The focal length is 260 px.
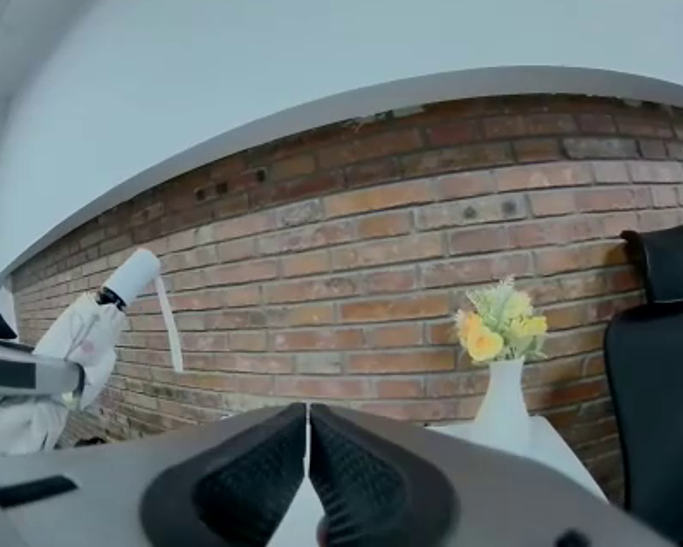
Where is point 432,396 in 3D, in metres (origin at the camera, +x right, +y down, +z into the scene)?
(0.206, 0.269, 0.538)

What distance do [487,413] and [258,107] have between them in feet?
2.300

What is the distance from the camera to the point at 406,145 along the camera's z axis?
1.755 feet

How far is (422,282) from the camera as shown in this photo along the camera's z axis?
0.540 meters

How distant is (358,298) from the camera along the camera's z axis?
56.7 cm

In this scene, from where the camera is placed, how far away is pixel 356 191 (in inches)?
22.07

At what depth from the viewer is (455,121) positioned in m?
0.512

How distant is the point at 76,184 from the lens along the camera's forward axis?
1.966 ft

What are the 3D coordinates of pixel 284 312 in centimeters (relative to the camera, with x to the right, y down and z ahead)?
(-13.4, 9.2, 60.2)

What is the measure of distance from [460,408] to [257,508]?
58.6 centimetres

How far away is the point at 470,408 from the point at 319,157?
0.662 m

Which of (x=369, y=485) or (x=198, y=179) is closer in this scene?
(x=369, y=485)

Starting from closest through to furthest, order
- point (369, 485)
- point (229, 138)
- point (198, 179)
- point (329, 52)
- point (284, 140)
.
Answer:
point (369, 485)
point (329, 52)
point (229, 138)
point (284, 140)
point (198, 179)

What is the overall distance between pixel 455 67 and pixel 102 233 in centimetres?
120.1

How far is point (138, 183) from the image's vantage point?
57.2 centimetres

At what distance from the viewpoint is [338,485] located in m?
0.081

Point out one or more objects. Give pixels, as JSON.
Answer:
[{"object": "umbrella", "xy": [79, 336]}]

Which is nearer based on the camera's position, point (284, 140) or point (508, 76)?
point (508, 76)
